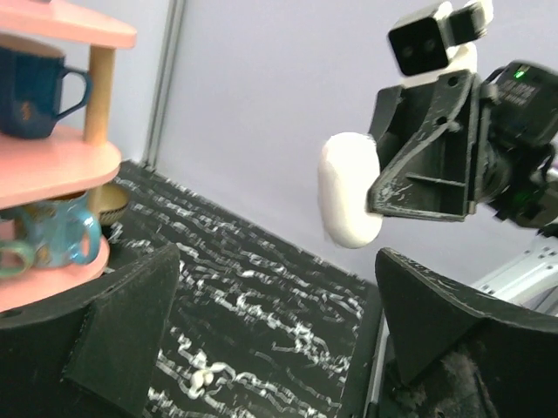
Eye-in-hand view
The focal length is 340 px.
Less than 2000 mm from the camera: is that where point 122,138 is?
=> Yes.
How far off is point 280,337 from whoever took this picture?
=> Along the camera's viewing axis, point 280,337 is 551 mm out.
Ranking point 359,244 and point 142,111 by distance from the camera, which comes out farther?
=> Given point 359,244 and point 142,111, the farther one from the lens is point 142,111.
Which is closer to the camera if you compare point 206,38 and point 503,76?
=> Out of point 206,38 and point 503,76, closest to the camera is point 503,76.
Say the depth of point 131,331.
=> Point 131,331 appears at a camera distance of 103 mm.
